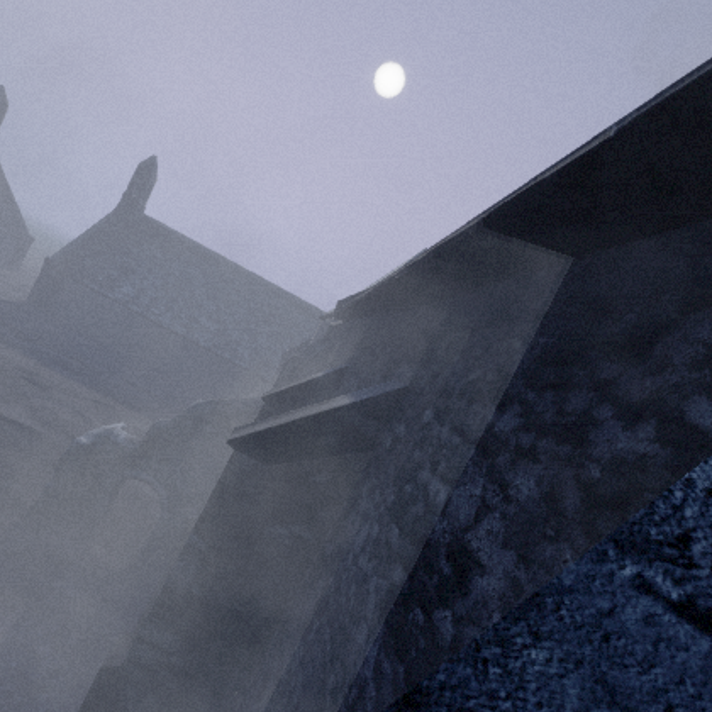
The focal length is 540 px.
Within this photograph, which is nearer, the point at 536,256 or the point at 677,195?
the point at 677,195

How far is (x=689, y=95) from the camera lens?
1.53 metres

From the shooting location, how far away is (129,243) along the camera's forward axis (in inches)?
1496

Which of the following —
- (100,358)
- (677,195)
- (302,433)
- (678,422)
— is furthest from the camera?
(100,358)

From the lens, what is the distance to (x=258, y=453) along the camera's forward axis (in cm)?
465

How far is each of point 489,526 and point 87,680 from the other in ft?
25.5

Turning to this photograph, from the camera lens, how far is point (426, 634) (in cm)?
231

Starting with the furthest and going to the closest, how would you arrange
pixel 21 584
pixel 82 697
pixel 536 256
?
pixel 21 584
pixel 82 697
pixel 536 256

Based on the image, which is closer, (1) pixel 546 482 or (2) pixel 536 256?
(1) pixel 546 482

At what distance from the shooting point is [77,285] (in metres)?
34.0

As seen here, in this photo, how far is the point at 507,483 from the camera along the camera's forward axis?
2.39 metres

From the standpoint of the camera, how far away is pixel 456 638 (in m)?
2.09

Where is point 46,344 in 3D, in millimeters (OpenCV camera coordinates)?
(-15445, -524, 25583)

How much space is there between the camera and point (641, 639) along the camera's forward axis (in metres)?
0.63

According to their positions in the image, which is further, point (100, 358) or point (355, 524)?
point (100, 358)

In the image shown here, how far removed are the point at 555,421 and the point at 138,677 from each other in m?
4.58

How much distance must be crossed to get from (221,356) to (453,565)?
34.1 meters

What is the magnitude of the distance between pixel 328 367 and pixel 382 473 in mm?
8252

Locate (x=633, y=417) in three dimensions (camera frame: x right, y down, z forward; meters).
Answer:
(0.90, 0.22, 1.90)

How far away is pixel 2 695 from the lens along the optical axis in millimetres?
6193

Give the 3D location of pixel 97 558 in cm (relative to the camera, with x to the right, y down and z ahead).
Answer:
(-536, 420, 1034)

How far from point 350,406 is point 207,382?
105 feet

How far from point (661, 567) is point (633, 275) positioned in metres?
1.93
